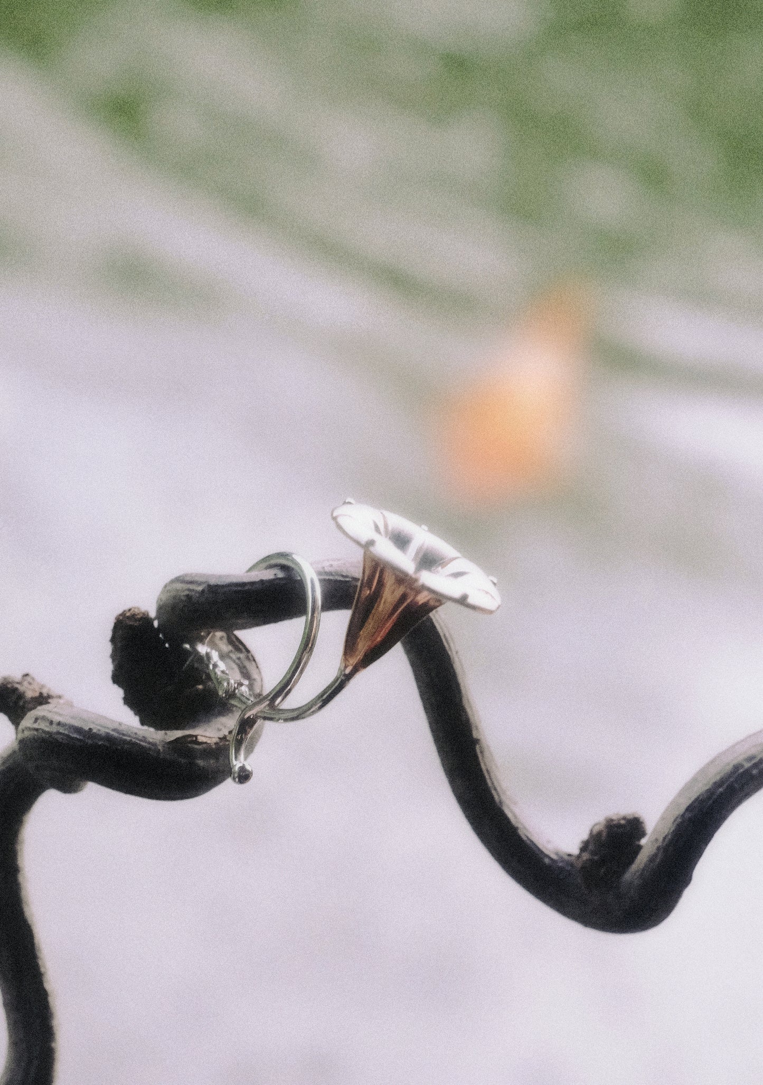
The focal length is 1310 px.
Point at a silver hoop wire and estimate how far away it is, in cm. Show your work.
Location: (290, 675)
Edge pixels: (238, 781), (307, 562)
Size in pixels = √((307 - 238)² + (781 - 562)²) = 230 px
Actual size ≈ 2.5 cm
Distance = focal length × actual size / size in pixels = 1310 × 2.5 / 230 = 14.2 cm
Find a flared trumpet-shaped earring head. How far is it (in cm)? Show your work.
Location: (402, 582)
Edge pixels: (343, 668), (434, 536)
Size in pixels = √((434 - 343)² + (668 - 536)²) = 160 px
Actual size ≈ 1.9 cm
Distance = focal length × actual size / size in pixels = 1310 × 1.9 / 160 = 15.6 cm
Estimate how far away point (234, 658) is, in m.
0.157
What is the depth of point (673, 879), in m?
0.138
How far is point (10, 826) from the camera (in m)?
0.148
